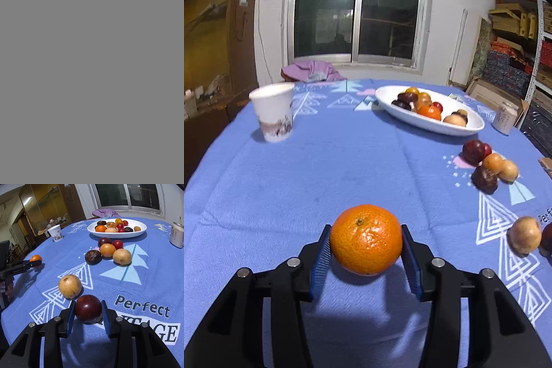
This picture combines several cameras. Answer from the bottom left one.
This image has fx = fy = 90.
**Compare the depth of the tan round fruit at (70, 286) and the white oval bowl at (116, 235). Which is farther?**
the white oval bowl

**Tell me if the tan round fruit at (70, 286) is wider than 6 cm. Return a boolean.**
false

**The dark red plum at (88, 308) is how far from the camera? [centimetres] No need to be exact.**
roughly 10 cm

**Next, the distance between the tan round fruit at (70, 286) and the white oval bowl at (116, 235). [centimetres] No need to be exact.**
roughly 21 cm

